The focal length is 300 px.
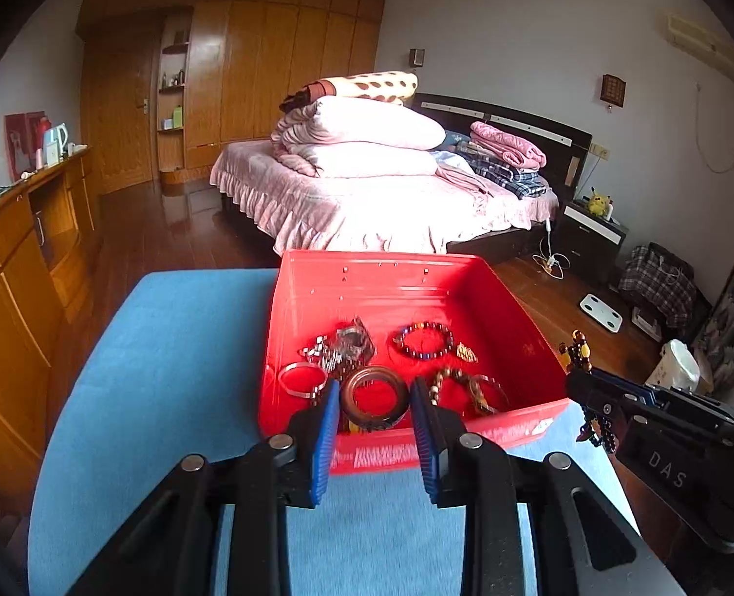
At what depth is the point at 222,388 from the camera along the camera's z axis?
0.248 meters

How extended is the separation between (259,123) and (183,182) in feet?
3.404

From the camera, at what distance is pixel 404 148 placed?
1173 millimetres

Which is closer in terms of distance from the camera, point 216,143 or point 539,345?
point 539,345

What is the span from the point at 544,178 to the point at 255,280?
229.5cm

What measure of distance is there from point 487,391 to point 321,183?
878 millimetres

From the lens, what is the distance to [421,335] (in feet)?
1.107

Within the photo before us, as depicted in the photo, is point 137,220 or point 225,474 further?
point 137,220

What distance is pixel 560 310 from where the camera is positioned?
1.370m

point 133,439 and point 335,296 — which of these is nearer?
point 133,439

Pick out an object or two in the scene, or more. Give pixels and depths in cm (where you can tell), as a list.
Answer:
- red tray (375, 273): 36.5 cm
- sideboard (29, 249)
- brown wooden bangle (373, 395)
- beads (577, 351): 14.9 cm
- wooden wardrobe (258, 74): 237.0 cm
- blue cloth (180, 366): 25.8 cm

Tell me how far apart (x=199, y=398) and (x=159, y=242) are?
1811mm

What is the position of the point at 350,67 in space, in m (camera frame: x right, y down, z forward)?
(-0.222, -2.832, 2.877)

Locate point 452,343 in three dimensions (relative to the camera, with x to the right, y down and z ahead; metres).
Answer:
(0.097, 0.051, 0.327)

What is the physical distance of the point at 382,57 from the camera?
285.2cm

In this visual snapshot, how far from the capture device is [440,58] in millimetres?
2308

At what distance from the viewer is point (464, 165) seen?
1.456 m

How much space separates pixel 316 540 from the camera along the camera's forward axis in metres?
0.153
